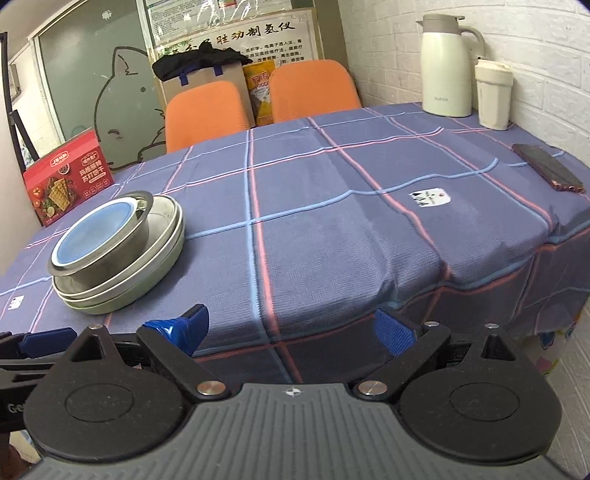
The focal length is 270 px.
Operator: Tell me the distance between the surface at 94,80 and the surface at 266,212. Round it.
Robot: About 175 cm, straight-line.
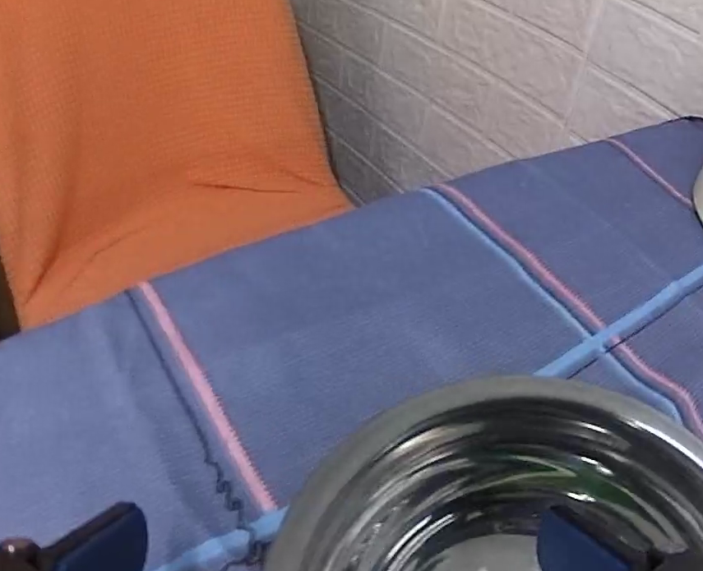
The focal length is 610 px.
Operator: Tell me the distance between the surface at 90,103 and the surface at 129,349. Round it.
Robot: About 44 cm, straight-line.
